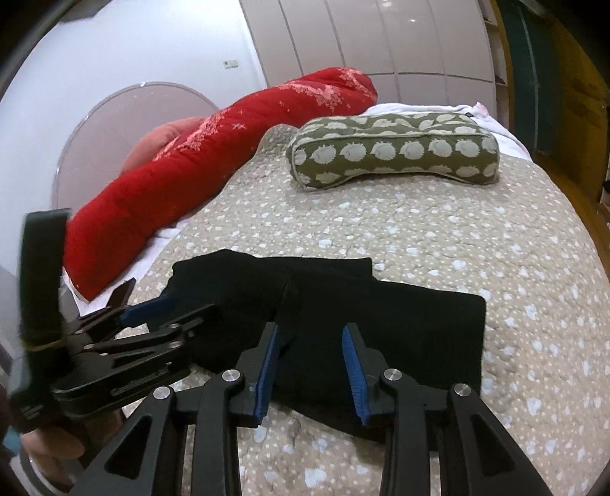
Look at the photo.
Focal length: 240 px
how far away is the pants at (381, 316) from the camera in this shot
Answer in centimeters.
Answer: 18.3cm
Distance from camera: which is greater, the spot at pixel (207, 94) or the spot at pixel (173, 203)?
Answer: the spot at pixel (207, 94)
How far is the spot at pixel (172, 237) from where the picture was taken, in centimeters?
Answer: 46.3cm
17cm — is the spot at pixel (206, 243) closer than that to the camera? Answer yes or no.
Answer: no
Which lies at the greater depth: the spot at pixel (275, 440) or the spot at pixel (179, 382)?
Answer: the spot at pixel (179, 382)
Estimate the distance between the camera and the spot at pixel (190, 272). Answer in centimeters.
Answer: 29.8cm
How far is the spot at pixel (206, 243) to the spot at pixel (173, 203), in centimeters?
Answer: 19.9cm
